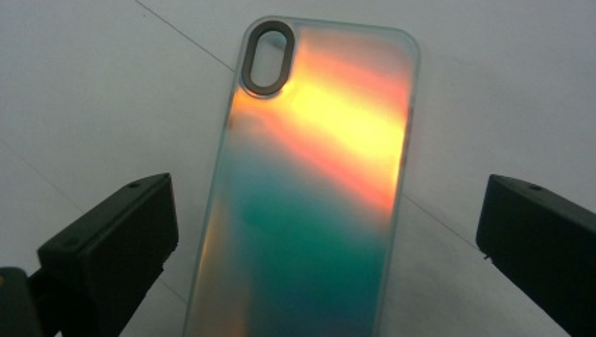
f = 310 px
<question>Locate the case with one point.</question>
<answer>[316, 211]</answer>
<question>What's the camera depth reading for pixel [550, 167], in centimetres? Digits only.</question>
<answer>12.2</answer>
